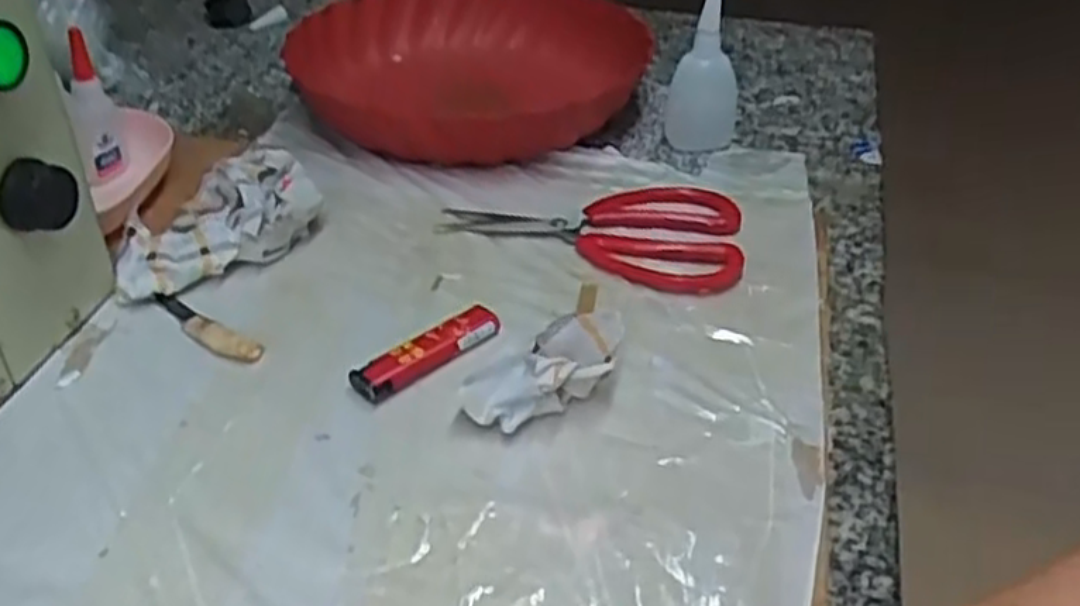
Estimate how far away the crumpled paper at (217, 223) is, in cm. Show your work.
Opposite edges: (115, 286), (316, 185)
True size ≈ 12.1 cm
Size in the image = √((316 - 115)² + (286 - 185)²) = 225 px
Focal length ≈ 990 px
Depth = focal length × true size / size in the image = 990 × 12.1 / 225 = 53.2 cm
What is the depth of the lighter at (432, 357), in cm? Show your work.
Opposite edges: (356, 391), (496, 315)
True size ≈ 7.4 cm
Size in the image = √((496 - 356)² + (391 - 315)²) = 159 px
Depth = focal length × true size / size in the image = 990 × 7.4 / 159 = 46.1 cm
